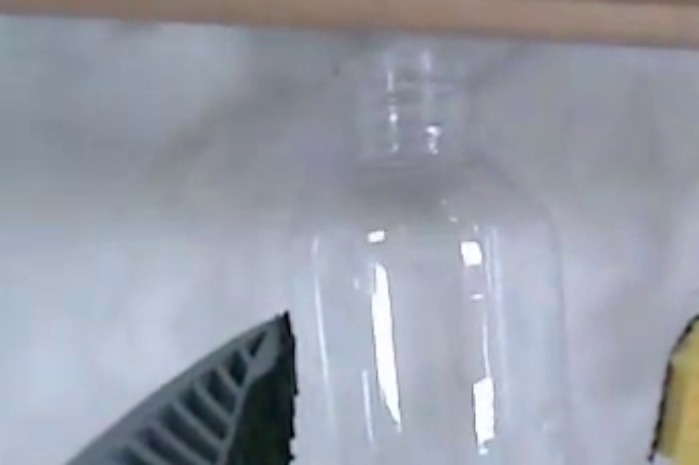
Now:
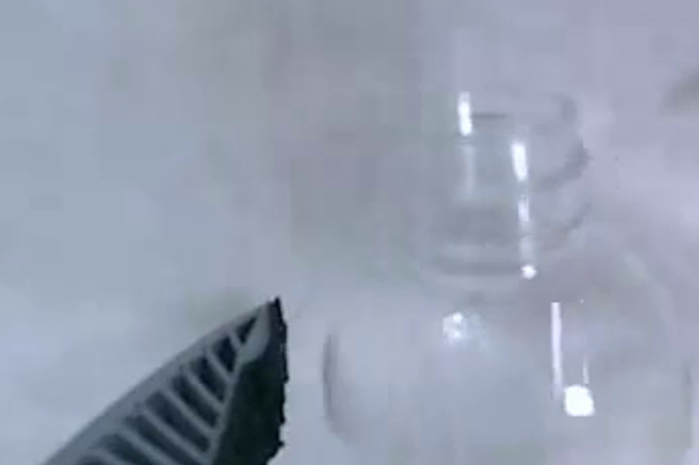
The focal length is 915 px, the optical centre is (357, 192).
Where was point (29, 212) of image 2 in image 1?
out of view
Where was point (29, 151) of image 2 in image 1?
out of view
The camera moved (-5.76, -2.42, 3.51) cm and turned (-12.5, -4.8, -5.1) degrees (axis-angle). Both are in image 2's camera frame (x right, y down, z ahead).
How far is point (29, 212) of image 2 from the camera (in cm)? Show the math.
In image 1: out of view, so can't triangulate
Depth by eye ~ 12.4 cm
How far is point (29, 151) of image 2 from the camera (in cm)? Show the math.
In image 1: out of view, so can't triangulate
Depth by eye ~ 12.1 cm
